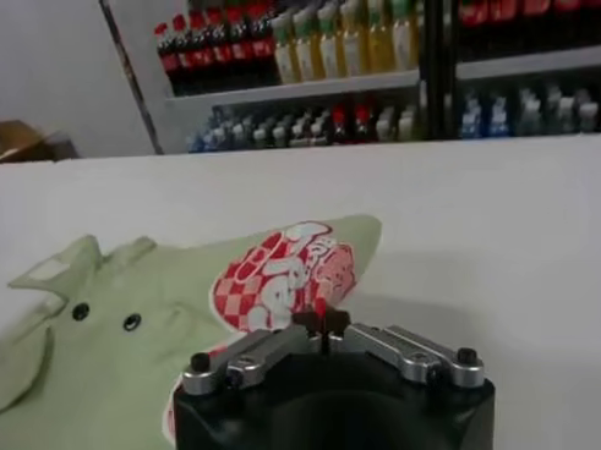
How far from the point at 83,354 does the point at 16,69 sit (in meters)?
2.82

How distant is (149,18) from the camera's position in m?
1.68

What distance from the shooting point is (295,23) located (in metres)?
1.22

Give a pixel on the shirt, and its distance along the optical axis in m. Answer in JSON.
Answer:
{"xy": [99, 356], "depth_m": 0.315}

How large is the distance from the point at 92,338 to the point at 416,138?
3.709ft

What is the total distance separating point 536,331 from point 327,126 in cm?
122.4

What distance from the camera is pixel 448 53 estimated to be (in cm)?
103.4

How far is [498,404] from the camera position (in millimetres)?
226

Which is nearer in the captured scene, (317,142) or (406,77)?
(406,77)

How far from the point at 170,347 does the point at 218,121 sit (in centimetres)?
146.7

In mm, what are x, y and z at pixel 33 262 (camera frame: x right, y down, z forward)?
(-312, 44, 479)

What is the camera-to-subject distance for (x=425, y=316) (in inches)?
11.43

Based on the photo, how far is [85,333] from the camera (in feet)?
1.12

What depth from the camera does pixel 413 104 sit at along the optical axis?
1364 mm

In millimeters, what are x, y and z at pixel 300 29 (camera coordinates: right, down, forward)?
(1, -584, 1218)

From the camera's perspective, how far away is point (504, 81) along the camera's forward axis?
1271 millimetres

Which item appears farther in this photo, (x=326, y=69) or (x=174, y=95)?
(x=174, y=95)

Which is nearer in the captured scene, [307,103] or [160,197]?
[160,197]
